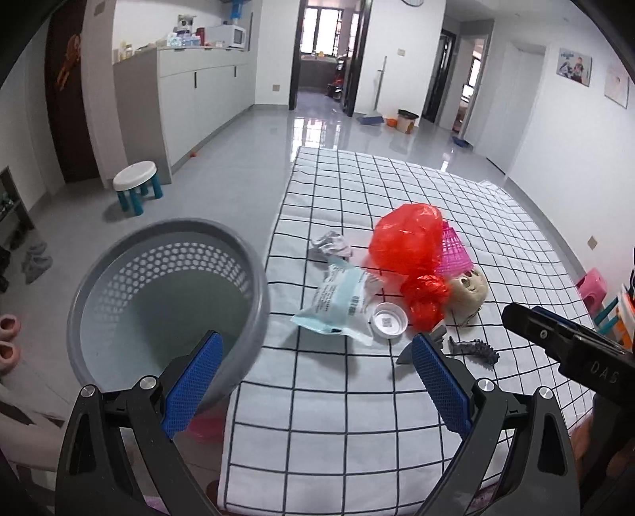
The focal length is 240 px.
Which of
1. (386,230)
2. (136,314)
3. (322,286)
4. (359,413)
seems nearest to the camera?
(359,413)

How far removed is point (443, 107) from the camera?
3.46 metres

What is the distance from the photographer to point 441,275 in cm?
26.9

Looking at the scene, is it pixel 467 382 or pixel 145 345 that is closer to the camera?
pixel 467 382

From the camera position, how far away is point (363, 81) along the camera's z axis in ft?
7.75

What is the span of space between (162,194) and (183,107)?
0.59m

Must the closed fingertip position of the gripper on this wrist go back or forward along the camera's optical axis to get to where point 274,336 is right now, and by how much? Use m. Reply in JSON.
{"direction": "forward", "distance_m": 0.101}

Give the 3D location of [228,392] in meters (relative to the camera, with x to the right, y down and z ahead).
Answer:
(-0.077, 0.110, 0.180)

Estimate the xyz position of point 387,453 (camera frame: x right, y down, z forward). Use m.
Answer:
(0.061, 0.165, 0.160)

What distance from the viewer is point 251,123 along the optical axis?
2135 millimetres

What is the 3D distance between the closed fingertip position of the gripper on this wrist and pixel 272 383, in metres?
0.10

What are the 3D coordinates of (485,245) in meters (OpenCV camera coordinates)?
(0.321, -0.039, 0.389)

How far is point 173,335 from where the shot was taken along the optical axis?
39.7 centimetres

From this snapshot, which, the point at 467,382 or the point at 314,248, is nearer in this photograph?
the point at 467,382

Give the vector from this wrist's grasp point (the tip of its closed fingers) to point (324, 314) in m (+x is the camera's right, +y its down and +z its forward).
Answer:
(0.006, 0.011, 0.092)

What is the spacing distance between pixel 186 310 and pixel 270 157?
4.771 ft

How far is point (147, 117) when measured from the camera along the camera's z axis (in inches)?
35.65

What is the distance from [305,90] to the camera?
12.313 feet

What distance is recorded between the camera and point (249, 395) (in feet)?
0.61

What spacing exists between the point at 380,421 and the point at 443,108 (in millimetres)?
5076

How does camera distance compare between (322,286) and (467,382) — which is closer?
(467,382)

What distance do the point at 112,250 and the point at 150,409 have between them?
0.32 m

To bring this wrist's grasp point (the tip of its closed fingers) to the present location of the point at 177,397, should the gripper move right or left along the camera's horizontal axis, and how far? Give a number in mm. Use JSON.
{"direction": "left", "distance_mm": 48}

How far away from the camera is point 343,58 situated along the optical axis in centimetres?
329.6

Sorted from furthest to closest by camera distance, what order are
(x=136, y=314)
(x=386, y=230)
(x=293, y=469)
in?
(x=136, y=314)
(x=386, y=230)
(x=293, y=469)

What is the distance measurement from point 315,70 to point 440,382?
498.9cm

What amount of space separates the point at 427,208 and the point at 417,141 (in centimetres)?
284.2
